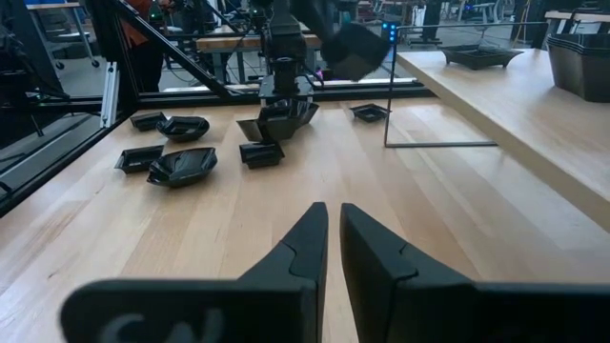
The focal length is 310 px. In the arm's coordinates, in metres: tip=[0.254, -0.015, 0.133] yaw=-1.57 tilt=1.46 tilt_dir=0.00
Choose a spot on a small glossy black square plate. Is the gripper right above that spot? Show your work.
Small glossy black square plate: pixel (183, 167)
Where the gripper would land: below the picture
Error right in the picture ≈ -0.179 m
Error up in the picture ≈ 0.296 m
Picture right, in the arm's axes = (cos(yaw), sin(yaw)) = (cos(-1.57), sin(-1.57)) = (0.001, -1.000)
Picture up, in the arm's axes = (-sin(yaw), cos(yaw)) = (1.000, 0.001)
Move = error right * picture right + error up * picture up = -0.179 * (0.001, -1.000) + 0.296 * (1.000, 0.001) = (0.296, 0.179) m
Target = tip + move = (0.254, -0.015) + (0.296, 0.179) = (0.550, 0.164) m
Length of the move = sqrt(0.296^2 + 0.179^2) = 0.346 m
Lined up (within 0.02 m)? 0.346 >= 0.02, so no
